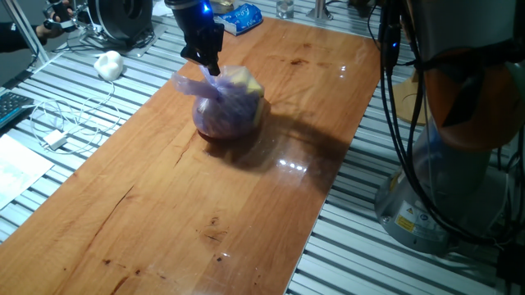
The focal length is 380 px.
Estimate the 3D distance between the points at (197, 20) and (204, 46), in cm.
6.3
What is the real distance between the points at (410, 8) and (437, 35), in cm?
5.9
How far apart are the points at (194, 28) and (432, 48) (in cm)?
43.6
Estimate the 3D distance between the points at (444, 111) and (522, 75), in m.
0.097
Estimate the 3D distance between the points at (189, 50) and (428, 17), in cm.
44.9
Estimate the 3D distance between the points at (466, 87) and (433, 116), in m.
0.061
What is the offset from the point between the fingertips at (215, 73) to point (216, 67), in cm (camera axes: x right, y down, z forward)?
0.5, -1.0, -1.2
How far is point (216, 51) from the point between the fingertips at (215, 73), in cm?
5.4
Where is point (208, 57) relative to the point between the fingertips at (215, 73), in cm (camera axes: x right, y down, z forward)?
-0.8, -2.3, -5.0
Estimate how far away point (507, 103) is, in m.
0.473
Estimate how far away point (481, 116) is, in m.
0.483
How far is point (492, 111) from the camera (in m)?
0.477
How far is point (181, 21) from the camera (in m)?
0.727
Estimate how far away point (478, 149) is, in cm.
50.5
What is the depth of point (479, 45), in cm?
46.2
